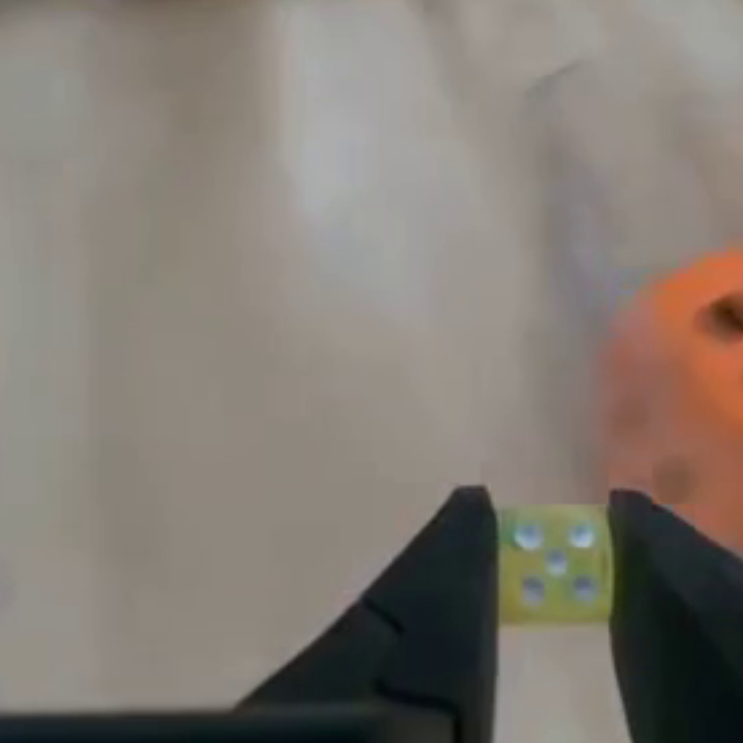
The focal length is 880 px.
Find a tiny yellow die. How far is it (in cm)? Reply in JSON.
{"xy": [556, 564], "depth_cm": 10.3}
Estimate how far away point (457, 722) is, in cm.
6.3
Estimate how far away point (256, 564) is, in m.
0.300
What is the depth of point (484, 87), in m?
0.468
